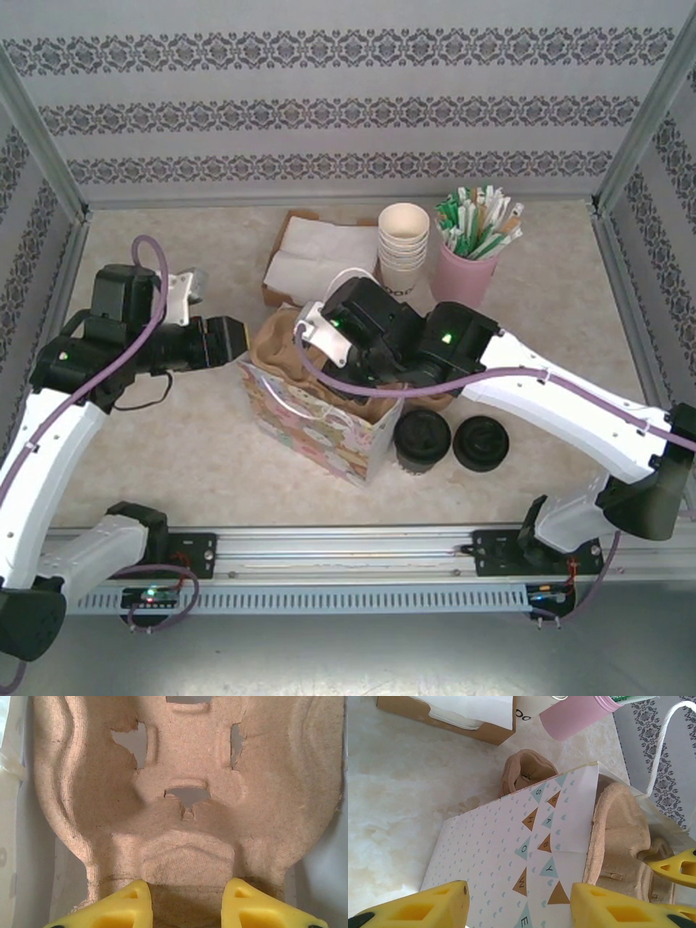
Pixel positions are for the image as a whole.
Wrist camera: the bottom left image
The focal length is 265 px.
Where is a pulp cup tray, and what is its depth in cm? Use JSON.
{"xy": [186, 767], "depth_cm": 12.8}
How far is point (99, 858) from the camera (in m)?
0.09
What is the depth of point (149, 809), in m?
0.11
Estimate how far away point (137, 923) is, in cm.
6.5
